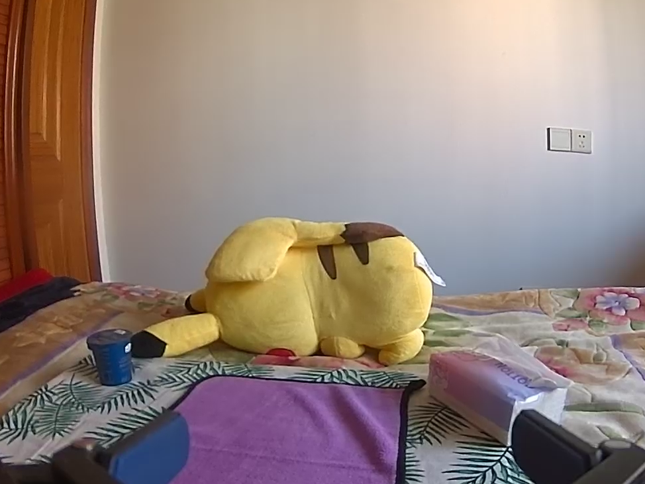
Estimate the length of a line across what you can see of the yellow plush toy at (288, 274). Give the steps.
Real size ≈ 21.6 cm
Opposite edges: (286, 348), (290, 219)
Size in pixels = √((290 - 286)² + (348 - 219)²) = 129 px
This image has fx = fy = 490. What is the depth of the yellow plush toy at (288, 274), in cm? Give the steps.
Depth = focal length × real size / size in pixels = 490 × 21.6 / 129 = 82.0 cm
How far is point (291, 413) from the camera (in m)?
0.556
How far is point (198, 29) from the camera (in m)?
1.682
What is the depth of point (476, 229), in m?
1.728
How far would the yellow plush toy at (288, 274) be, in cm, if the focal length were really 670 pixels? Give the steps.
Depth = focal length × real size / size in pixels = 670 × 21.6 / 129 = 112.2 cm
